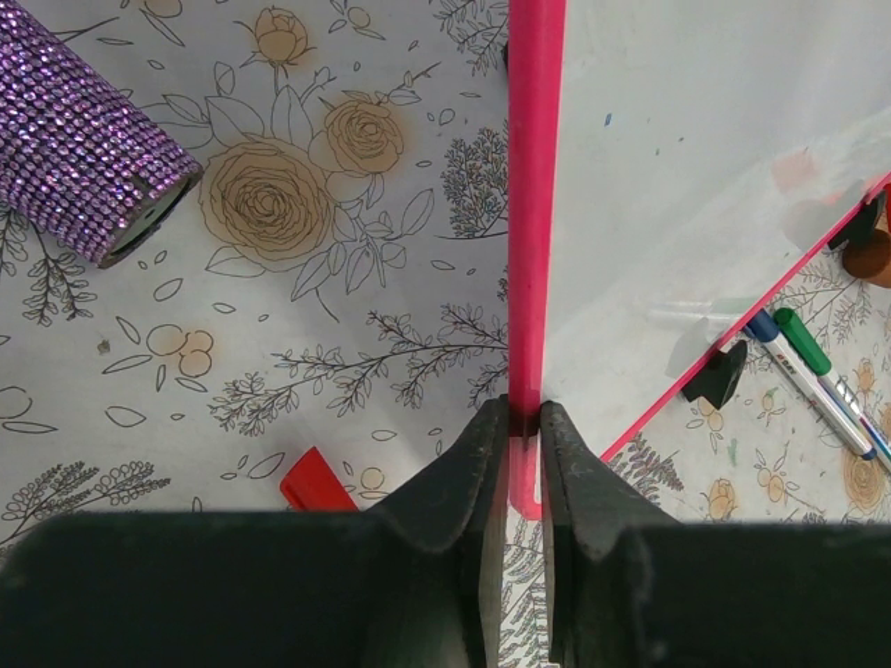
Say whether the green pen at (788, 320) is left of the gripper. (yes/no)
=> no
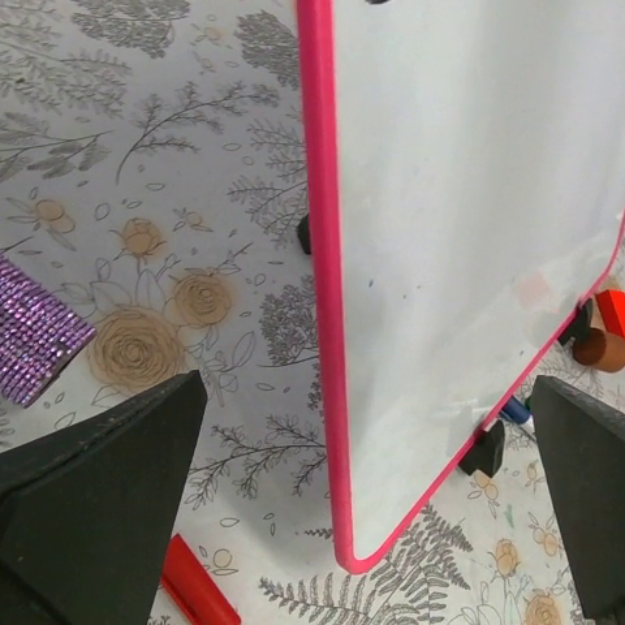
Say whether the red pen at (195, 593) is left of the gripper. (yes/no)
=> yes
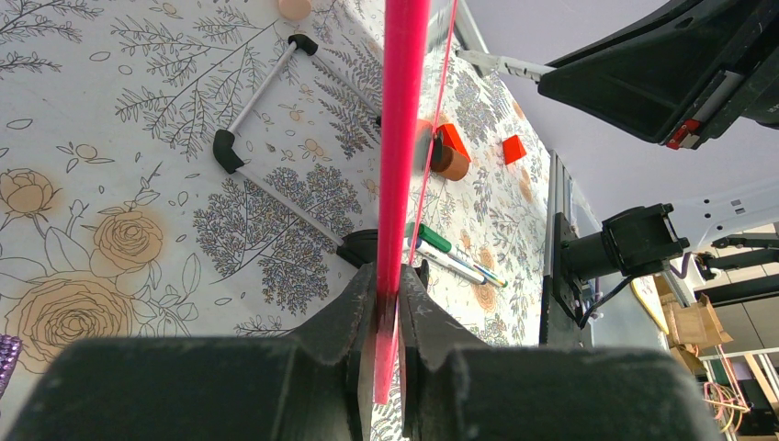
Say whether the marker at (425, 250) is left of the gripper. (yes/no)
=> no
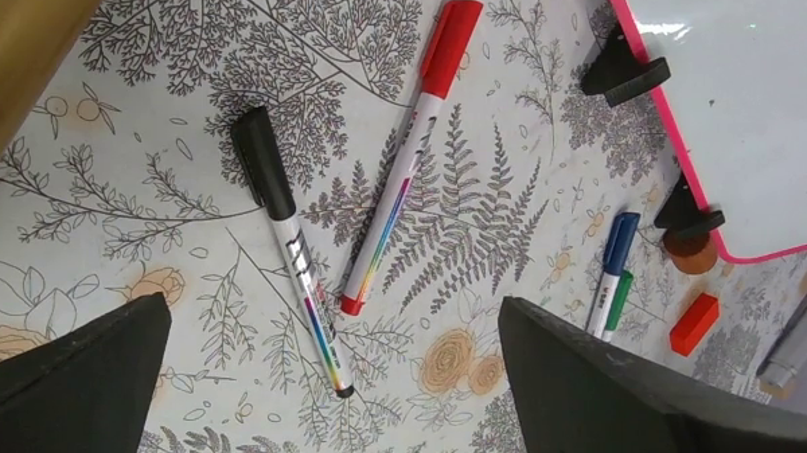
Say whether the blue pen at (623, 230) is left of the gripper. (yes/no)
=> no
